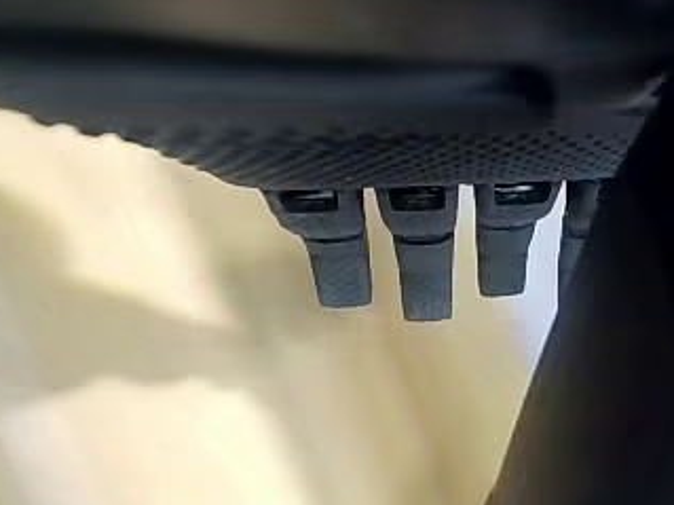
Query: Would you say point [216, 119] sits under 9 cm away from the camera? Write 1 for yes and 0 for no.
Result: 1
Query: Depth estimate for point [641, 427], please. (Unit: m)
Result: 0.057 m.
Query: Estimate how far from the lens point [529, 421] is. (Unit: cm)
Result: 7.5 cm.
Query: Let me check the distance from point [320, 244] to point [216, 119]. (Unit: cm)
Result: 8.0 cm.
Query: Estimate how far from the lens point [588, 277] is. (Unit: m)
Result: 0.063 m.
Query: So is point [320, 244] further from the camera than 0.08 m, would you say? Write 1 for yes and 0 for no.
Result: 1
